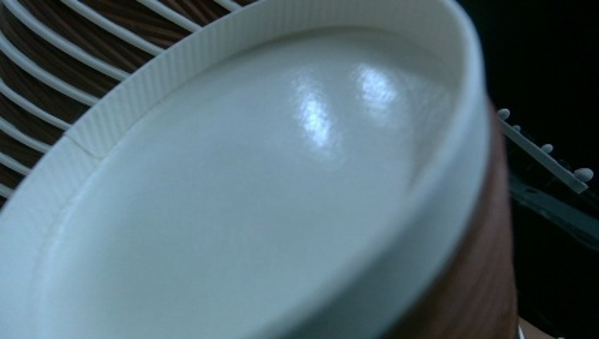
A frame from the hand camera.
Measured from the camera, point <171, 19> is 4 in away.
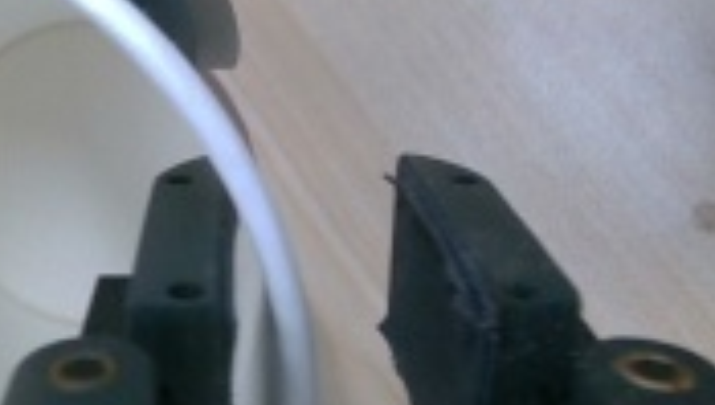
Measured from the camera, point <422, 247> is 4 in away.
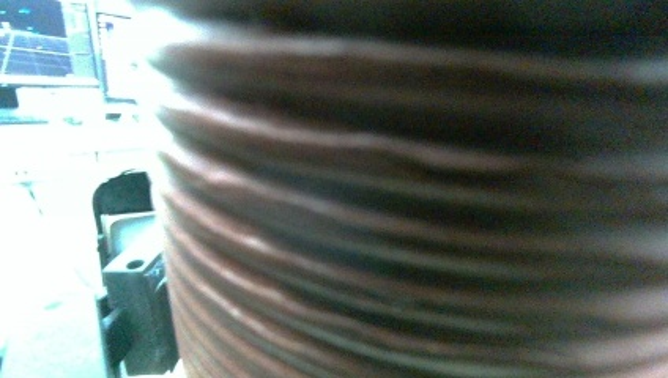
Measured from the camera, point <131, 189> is 38 in away.
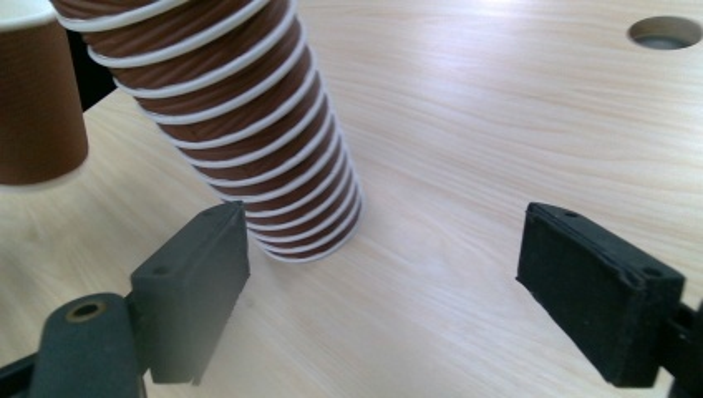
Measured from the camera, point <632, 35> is 12 in away.
